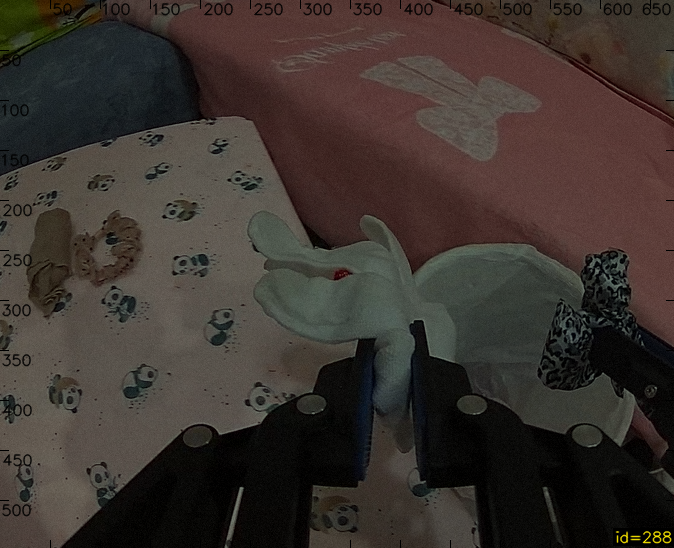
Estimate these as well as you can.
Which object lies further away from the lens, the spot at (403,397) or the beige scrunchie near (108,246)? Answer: Checking the spot at (403,397) against the beige scrunchie near (108,246), the farther from the camera turns out to be the beige scrunchie near (108,246).
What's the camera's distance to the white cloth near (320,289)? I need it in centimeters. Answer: The z-distance from the camera to the white cloth near (320,289) is 11.7 centimeters.
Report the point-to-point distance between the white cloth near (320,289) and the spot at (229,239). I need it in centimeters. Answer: As the crow flies, the white cloth near (320,289) to the spot at (229,239) is 23.3 centimeters.
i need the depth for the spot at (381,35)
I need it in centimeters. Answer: The range from the camera to the spot at (381,35) is 56.4 centimeters.
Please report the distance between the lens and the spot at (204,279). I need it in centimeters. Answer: From the lens, the spot at (204,279) is about 30.3 centimeters away.
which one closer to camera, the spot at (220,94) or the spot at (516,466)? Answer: For the spot at (220,94) versus the spot at (516,466), closer to the camera is the spot at (516,466).
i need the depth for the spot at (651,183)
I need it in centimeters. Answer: Relative to the camera, the spot at (651,183) sits at a depth of 41.7 centimeters.
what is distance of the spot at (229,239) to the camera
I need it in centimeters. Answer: The spot at (229,239) lies at roughly 32.8 centimeters from the camera.
